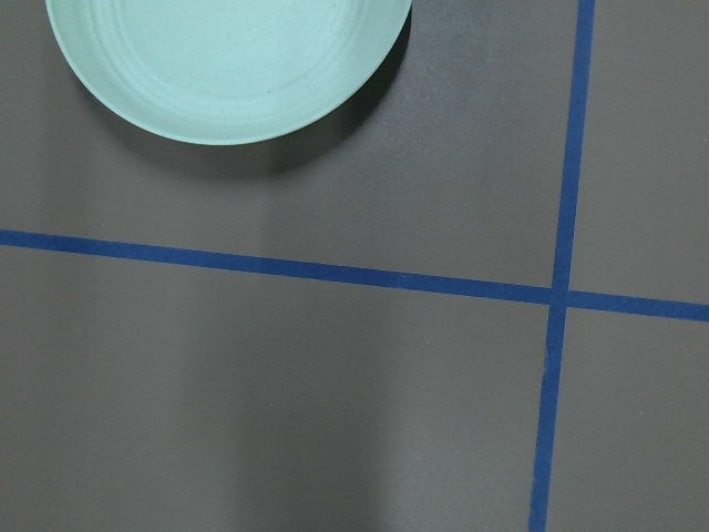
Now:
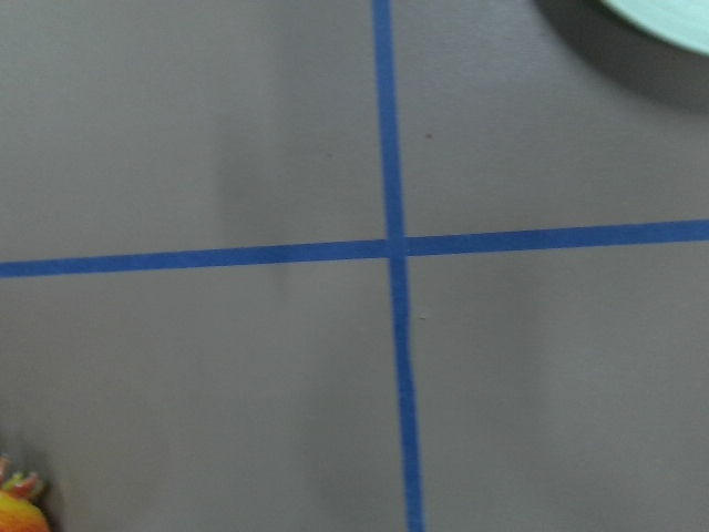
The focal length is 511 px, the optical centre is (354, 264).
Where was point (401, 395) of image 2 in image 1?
out of view
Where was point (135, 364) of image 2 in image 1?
out of view
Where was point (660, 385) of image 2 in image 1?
[122, 370]
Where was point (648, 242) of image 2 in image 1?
[129, 258]
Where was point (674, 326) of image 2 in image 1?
[137, 326]
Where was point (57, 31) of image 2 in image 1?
out of view
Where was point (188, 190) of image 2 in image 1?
out of view
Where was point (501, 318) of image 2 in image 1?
[17, 302]
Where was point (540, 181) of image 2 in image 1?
[62, 200]
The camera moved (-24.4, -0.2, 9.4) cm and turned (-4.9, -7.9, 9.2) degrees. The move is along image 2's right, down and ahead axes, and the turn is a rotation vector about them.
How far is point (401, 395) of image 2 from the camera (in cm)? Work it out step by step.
In image 1: out of view, so can't triangulate
Depth ≈ 28.0 cm
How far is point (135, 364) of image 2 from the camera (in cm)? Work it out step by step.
In image 1: out of view, so can't triangulate
Depth ≈ 31.1 cm
